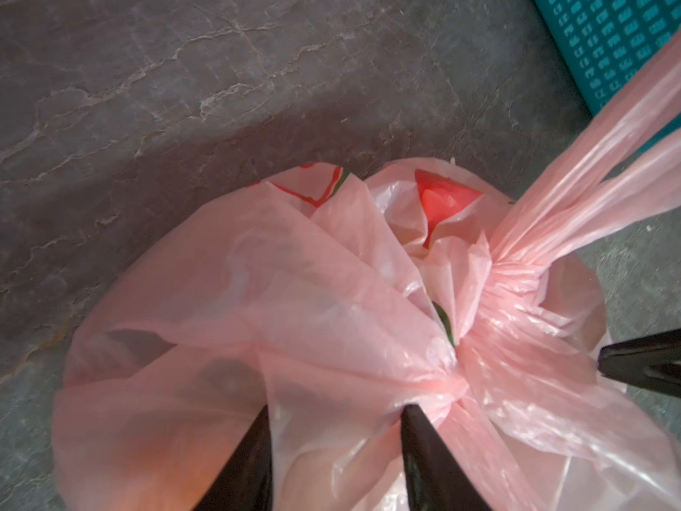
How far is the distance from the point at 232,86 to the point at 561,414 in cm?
25.1

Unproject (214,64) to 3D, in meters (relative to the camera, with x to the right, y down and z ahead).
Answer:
(-0.090, -0.127, 0.203)

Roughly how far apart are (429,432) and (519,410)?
5.0cm

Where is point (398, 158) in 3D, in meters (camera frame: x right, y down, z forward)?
(0.046, -0.073, 0.230)

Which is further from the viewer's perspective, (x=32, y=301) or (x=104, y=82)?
(x=104, y=82)

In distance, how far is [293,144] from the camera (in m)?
0.211

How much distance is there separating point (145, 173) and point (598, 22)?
0.379m

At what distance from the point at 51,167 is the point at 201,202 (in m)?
0.085

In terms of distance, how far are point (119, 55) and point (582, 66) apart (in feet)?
1.277

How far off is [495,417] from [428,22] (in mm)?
290

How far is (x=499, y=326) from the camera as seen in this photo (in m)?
0.112

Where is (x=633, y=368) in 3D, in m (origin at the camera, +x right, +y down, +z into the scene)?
(0.109, 0.039, 0.107)

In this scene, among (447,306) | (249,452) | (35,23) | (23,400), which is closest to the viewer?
(249,452)

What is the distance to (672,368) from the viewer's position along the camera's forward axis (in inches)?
4.23

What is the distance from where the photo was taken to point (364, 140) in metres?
0.225

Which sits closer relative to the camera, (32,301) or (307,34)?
(32,301)

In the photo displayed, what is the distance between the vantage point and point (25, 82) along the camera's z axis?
0.571ft

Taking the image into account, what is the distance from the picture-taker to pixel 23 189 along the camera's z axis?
0.551ft

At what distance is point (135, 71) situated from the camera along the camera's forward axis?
7.47 inches

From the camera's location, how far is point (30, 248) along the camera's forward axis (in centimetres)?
16.6

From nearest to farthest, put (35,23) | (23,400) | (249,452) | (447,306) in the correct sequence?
(249,452), (447,306), (23,400), (35,23)

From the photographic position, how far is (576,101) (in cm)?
28.9
